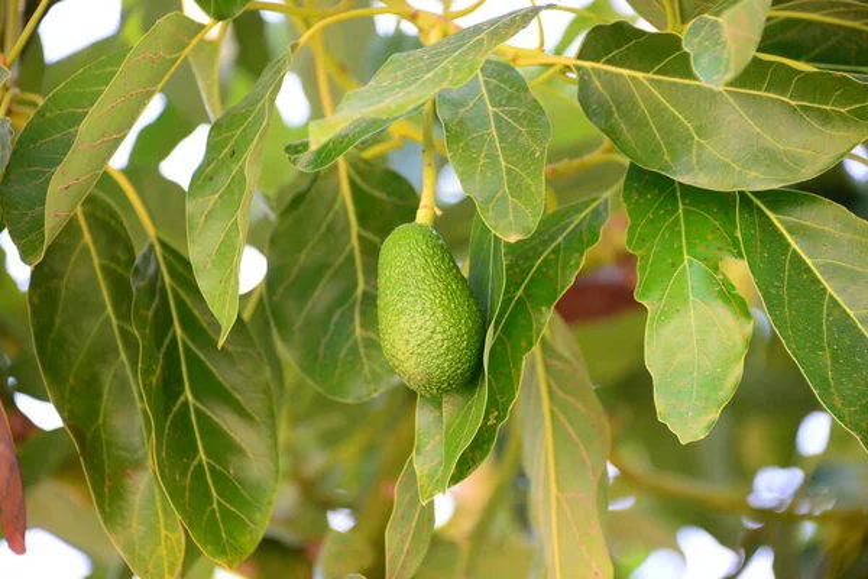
Operator: What's the camera depth reading for point (308, 242)?
Options: 19.4 inches | 41.5 inches
Robot: 41.5 inches
Operator: How far does the camera sit from the fruit stem at pixel (428, 168)?
Options: 68.0 inches | 35.7 inches
Robot: 35.7 inches
Operator: depth of the green leaf at pixel (206, 408)
Options: 55.8 inches | 38.9 inches | 79.9 inches
Robot: 38.9 inches
Operator: What depth does the camera see point (543, 242) at?
Options: 36.6 inches | 59.4 inches | 96.4 inches | 156.6 inches
Robot: 36.6 inches
Operator: Which of point (304, 249) and the green avocado fruit at pixel (427, 313) is at the front, depth-wise?
Options: point (304, 249) | the green avocado fruit at pixel (427, 313)
Robot: the green avocado fruit at pixel (427, 313)
Operator: Find the distance between point (223, 484) and the camera.
Options: 38.1 inches | 9.8 inches | 19.3 inches
Robot: 38.1 inches
